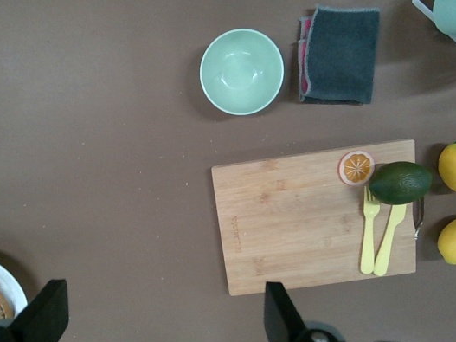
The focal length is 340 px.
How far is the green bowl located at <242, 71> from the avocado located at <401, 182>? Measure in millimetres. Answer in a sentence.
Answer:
A string stretched from the green bowl located at <242, 71> to the avocado located at <401, 182> would measure 284 millimetres.
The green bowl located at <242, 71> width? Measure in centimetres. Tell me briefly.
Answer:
The green bowl located at <242, 71> is roughly 11.9 centimetres across.
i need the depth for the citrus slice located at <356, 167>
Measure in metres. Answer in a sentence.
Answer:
Relative to the camera, the citrus slice located at <356, 167> sits at a depth of 0.534 metres.
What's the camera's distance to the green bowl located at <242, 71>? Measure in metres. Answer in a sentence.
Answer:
The green bowl located at <242, 71> is at a depth of 0.514 metres.
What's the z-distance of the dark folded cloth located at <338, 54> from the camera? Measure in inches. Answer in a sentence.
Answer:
The dark folded cloth located at <338, 54> is at a depth of 19.6 inches.
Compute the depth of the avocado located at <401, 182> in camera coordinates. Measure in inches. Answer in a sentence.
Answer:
Along the camera's viewing axis, the avocado located at <401, 182> is 19.0 inches out.
